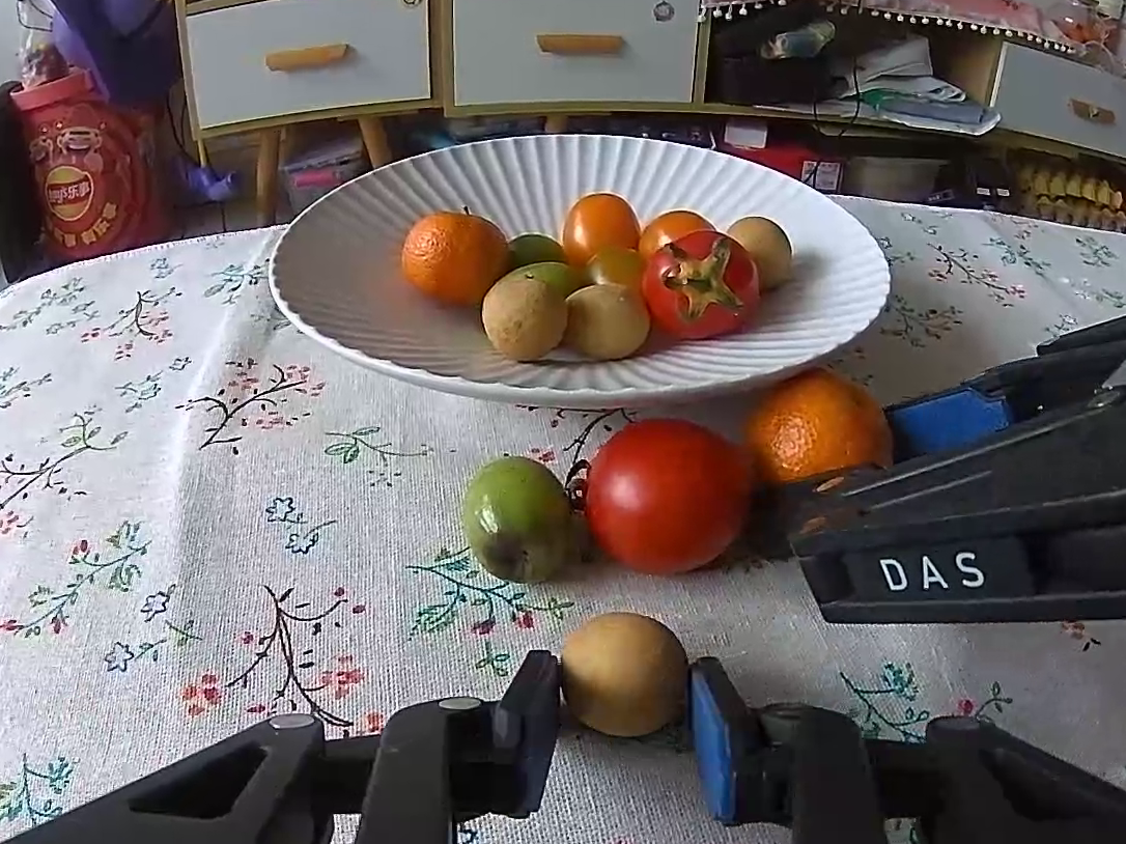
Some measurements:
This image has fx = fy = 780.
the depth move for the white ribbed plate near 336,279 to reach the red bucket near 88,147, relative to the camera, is farther
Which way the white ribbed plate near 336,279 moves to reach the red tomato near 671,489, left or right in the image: right.
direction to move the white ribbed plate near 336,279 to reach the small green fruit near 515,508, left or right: right
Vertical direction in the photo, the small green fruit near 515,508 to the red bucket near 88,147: up.
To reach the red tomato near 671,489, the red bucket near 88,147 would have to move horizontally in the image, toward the right.
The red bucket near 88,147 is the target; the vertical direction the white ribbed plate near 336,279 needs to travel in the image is up.
